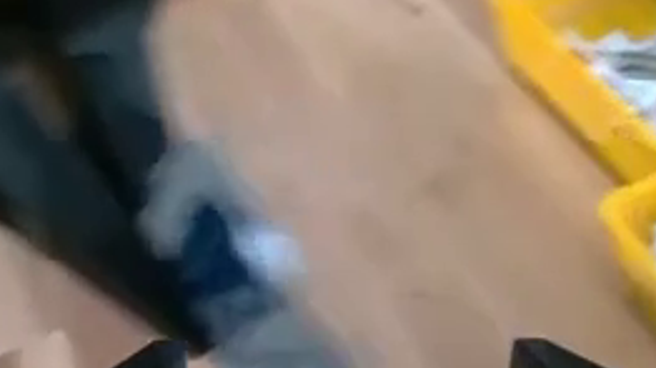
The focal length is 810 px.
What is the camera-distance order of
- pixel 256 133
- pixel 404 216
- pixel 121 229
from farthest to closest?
1. pixel 256 133
2. pixel 404 216
3. pixel 121 229

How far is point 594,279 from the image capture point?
36.1 centimetres

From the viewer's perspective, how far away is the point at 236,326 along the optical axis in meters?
0.12

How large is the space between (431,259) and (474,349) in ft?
0.16

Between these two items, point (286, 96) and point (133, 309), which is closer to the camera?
point (133, 309)

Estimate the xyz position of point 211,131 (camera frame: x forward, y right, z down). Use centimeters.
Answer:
(45.5, -6.6, -2.9)

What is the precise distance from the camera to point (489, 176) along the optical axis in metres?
0.41

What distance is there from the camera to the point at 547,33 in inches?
15.18

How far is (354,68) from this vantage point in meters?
0.47

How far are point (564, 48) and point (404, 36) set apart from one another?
0.12m

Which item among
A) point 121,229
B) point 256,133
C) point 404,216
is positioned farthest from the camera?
point 256,133

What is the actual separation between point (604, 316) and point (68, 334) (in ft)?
0.80

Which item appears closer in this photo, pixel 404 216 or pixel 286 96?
pixel 404 216

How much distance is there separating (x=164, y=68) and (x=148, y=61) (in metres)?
0.36

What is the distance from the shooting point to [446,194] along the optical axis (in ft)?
1.32

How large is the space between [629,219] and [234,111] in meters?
0.23

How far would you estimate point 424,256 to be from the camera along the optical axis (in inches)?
15.00

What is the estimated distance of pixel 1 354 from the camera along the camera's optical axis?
38.0cm

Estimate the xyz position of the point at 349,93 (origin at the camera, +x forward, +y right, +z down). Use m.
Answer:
(0.457, 0.011, -0.049)

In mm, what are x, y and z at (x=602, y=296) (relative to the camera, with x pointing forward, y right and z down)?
(355, 117, 49)

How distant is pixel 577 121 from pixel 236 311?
0.32 meters

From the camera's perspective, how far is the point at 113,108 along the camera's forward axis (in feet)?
0.44

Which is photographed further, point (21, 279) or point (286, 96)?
point (286, 96)
